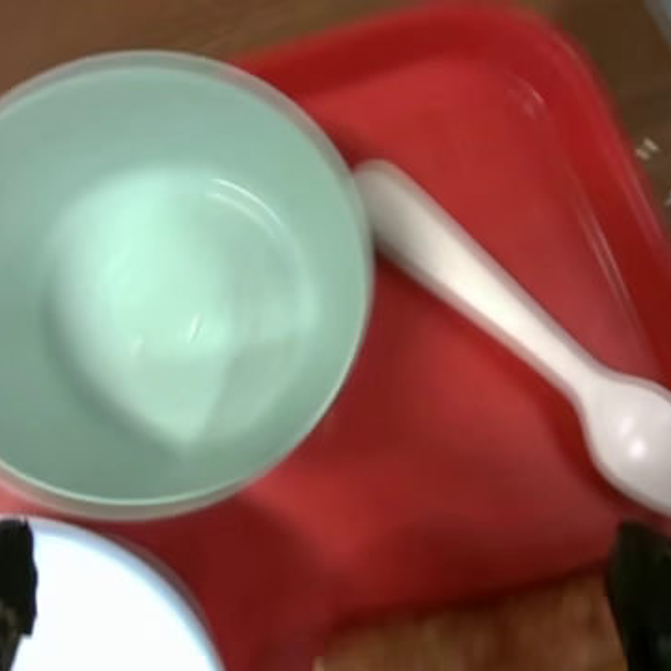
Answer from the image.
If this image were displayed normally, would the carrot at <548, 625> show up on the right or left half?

right

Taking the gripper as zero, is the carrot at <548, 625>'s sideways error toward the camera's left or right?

right

